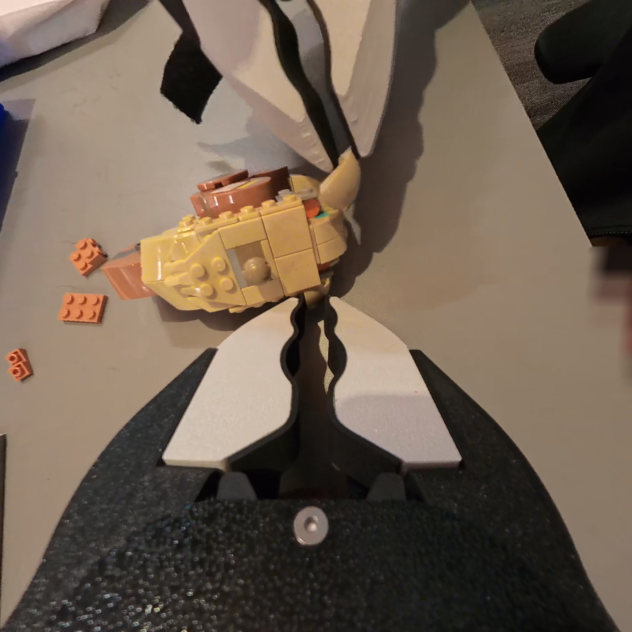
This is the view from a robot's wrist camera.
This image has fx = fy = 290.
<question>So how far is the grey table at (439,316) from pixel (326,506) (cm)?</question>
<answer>Straight line: 11.5 centimetres.</answer>
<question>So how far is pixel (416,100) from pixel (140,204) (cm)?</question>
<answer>Straight line: 17.9 centimetres.</answer>
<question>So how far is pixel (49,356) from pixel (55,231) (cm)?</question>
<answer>Straight line: 8.0 centimetres.</answer>
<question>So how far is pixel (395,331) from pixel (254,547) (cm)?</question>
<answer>Straight line: 11.5 centimetres.</answer>
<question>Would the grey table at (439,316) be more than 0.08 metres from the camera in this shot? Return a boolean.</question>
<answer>True</answer>
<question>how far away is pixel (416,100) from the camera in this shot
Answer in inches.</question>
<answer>It's about 7.1 inches away.</answer>
